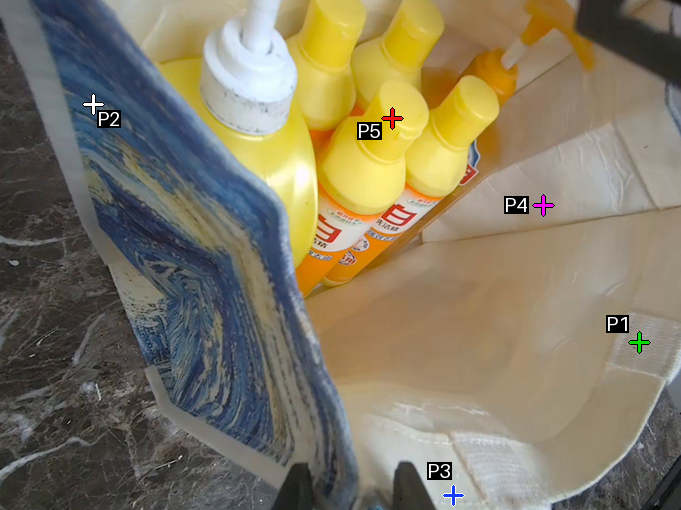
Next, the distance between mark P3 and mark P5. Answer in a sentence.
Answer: Measured in 3D, the distance from mark P3 to mark P5 is 14.2 cm.
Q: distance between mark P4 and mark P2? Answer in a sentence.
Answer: The estimated distance from mark P2 to mark P4 is 31.0 cm.
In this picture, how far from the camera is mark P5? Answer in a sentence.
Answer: The scene depth at mark P5 is 16.6 cm.
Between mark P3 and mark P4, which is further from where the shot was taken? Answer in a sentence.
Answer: Checking mark P4 against mark P3, the farther from the camera turns out to be mark P4.
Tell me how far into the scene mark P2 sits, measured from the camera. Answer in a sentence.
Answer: The distance from the camera to mark P2 is 11.0 cm.
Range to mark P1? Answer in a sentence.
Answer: From where the picture was taken, mark P1 is about 20.0 cm away.
